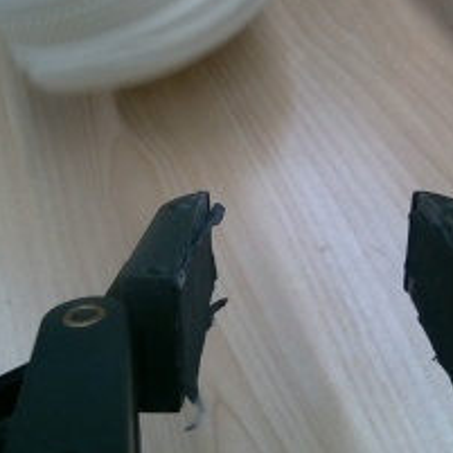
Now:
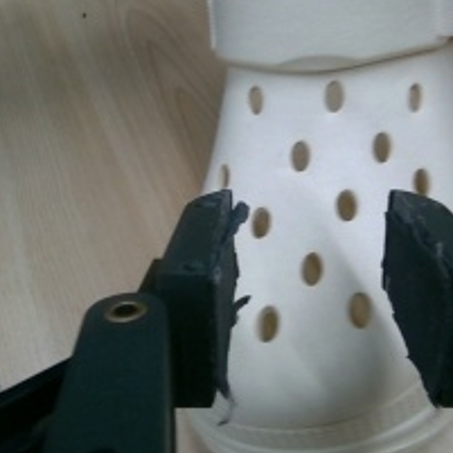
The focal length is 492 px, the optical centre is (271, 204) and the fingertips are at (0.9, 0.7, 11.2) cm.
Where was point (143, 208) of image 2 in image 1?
[26, 181]
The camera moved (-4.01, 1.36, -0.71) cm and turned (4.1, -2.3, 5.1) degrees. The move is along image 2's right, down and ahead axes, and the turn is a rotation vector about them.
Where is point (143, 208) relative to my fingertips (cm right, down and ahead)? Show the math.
Match in image 1: (26, 181)
Lens distortion: small
With the camera's turn undone = (26, 181) rotated by (-4.1, 2.3, -5.1) degrees = (50, 237)
Disparity in x = 50 − 143 = -93 px
Pixels from centre = 50 − 271 = -221 px
Depth = (focal length × move right − pixels from centre × move ahead) / disparity = (492 × (-4.01) − (-221) × (-0.71)) / (-93) = (-1972.92 − 156.91) / (-93) = -2129.83 / (-93) = 22.9 cm
Right of the camera = (x − centre x) × depth / focal length = (143 − 271) × 22.9 / 492 = -6.0 cm
Down from the camera = (y − centre y) × depth / focal length = (208 − 204) × 22.9 / 492 = 0.2 cm
From the fingertips = (right, down, depth) − fingertips = (-6.0, 0.2, 22.9) − (0.9, 0.7, 11.2) = (-6.9, -0.5, 11.7) cm
Between the fingers? no
